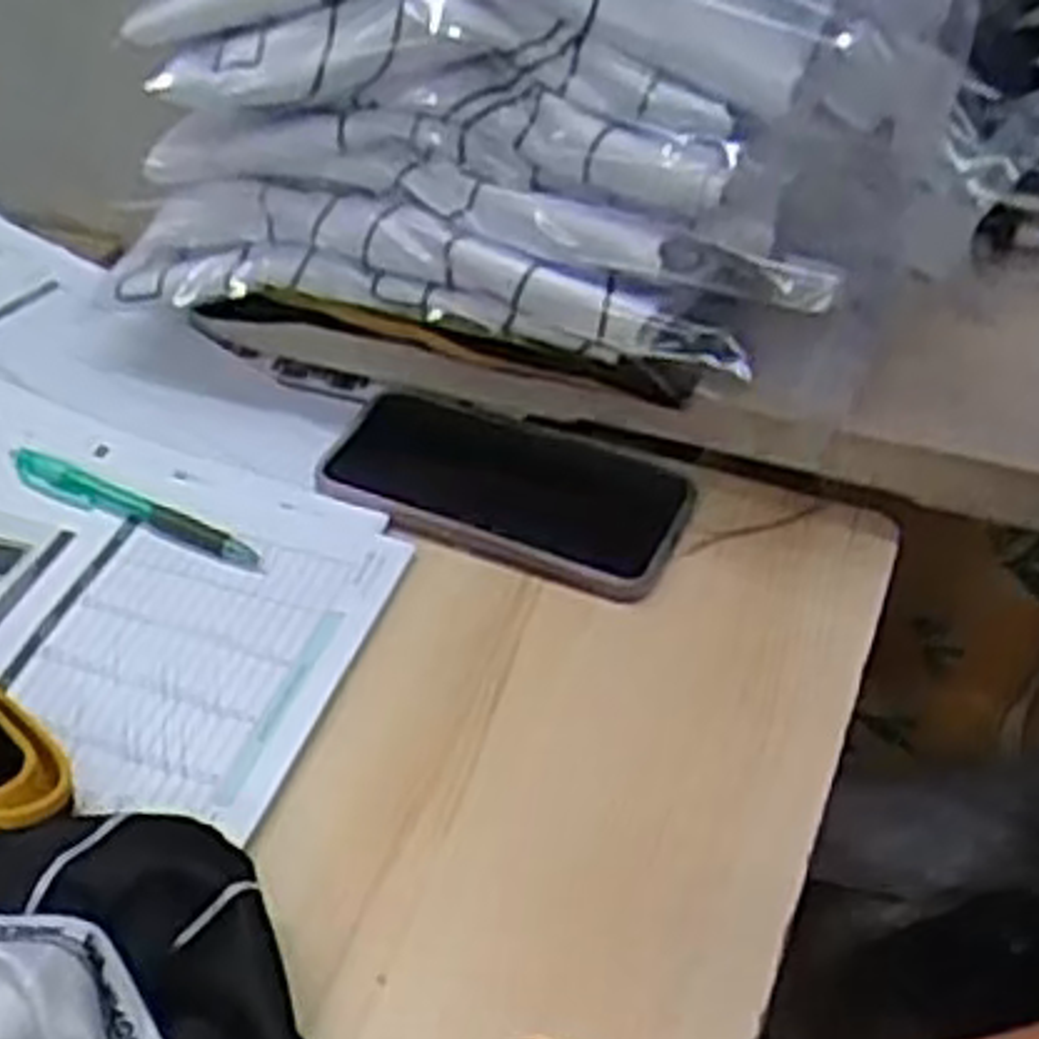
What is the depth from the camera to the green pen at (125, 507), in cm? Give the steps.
Opposite edges: (12, 461), (261, 561)
Physical span across the line of sight: about 12.3 cm
Span in pixels = sqrt((261 - 12)^2 + (561 - 461)^2) = 268 px
Focal length: about 1410 px
Distance from the camera = focal length * physical span / span in pixels = 1410 * 12.3 / 268 = 64.7 cm
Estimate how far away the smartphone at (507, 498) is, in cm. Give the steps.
Opposite edges: (343, 436), (677, 547)
Physical span across the line of sight: about 16.7 cm
Span in pixels = sqrt((677 - 343)^2 + (547 - 436)^2) = 352 px
Distance from the camera = focal length * physical span / span in pixels = 1410 * 16.7 / 352 = 66.9 cm
